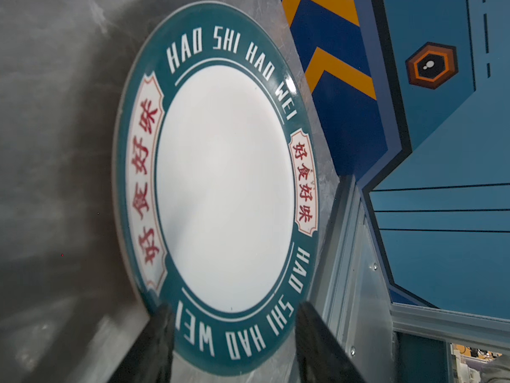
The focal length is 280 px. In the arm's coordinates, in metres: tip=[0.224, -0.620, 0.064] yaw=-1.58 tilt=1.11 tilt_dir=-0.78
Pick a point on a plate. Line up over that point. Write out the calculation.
Plate: pixel (217, 193)
Going straight down, the gripper lands at: (149, 302)
Gap right in the picture ≈ 0.036 m
Gap up in the picture ≈ 0.045 m
Picture right, in the arm's axes = (cos(yaw), sin(yaw)) = (cos(-1.58), sin(-1.58)) = (-0.009, -1.000)
Picture up, in the arm's axes = (-sin(yaw), cos(yaw)) = (1.000, -0.009)
Move = gap right * picture right + gap up * picture up = 0.036 * (-0.009, -1.000) + 0.045 * (1.000, -0.009) = (0.045, -0.036) m
Goal = tip + move = (0.224, -0.620) + (0.045, -0.036) = (0.269, -0.656) m
Distance to move = sqrt(0.045^2 + (-0.036)^2) = 0.058 m
Lined up to begin with (within 0.02 m)? 0.058 >= 0.02, so no
